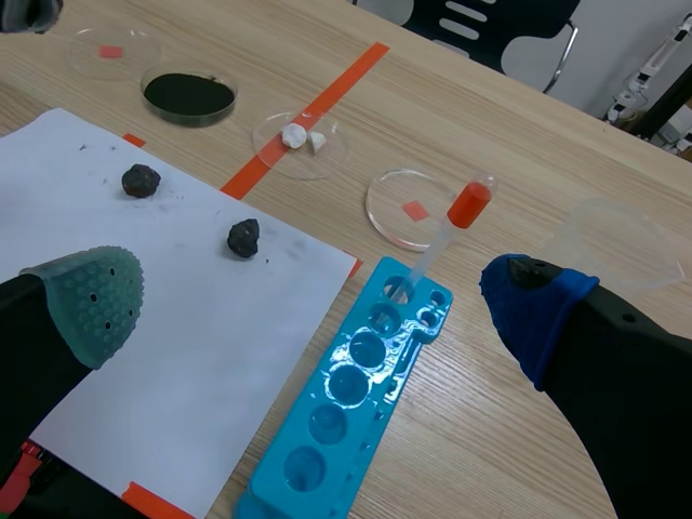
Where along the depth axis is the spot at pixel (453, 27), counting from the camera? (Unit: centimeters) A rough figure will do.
The depth is 105 cm.
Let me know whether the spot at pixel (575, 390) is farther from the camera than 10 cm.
no
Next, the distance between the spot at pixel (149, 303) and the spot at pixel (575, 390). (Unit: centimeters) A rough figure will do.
Somewhere around 27 cm.
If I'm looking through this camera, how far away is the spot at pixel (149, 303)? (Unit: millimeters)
289 mm from the camera.
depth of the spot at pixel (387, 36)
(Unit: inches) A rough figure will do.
Roughly 22 in from the viewpoint.
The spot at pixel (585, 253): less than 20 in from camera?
yes
